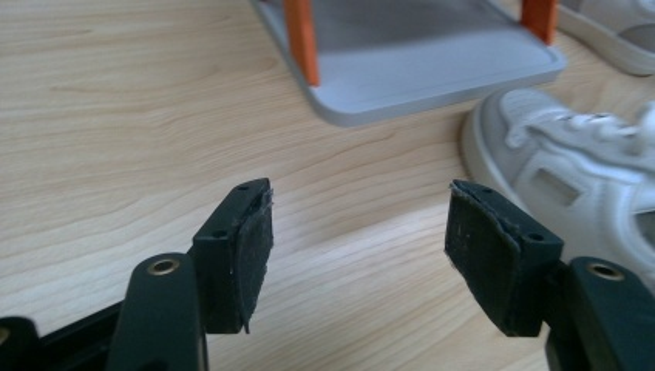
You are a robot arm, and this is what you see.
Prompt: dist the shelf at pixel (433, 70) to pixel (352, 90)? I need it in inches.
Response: About 3.0 inches

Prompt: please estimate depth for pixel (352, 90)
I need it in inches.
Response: About 9.1 inches

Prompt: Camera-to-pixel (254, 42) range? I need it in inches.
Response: About 10.2 inches

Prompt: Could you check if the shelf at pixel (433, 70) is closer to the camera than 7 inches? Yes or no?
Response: No

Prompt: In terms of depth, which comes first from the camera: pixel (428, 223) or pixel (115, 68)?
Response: Pixel (428, 223)

